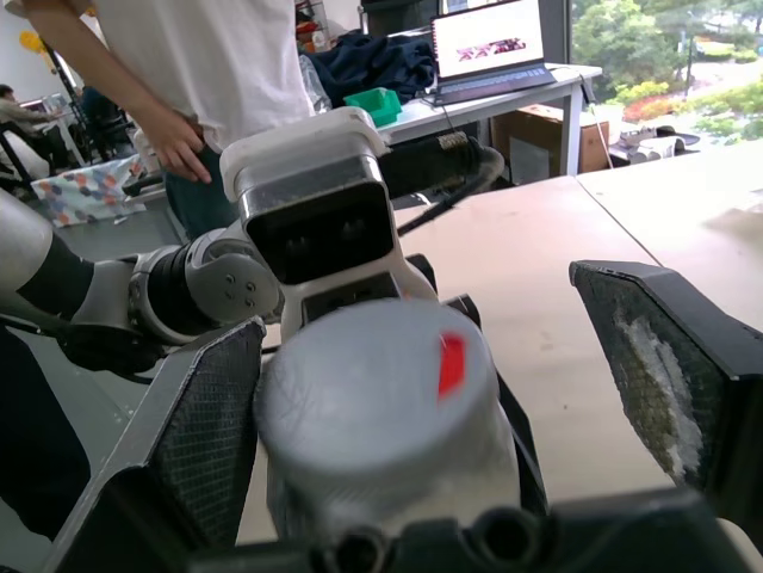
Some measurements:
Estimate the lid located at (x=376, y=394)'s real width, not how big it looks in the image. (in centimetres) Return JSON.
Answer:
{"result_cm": 4.5}
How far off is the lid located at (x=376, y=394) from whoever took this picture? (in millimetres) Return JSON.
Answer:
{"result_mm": 85}
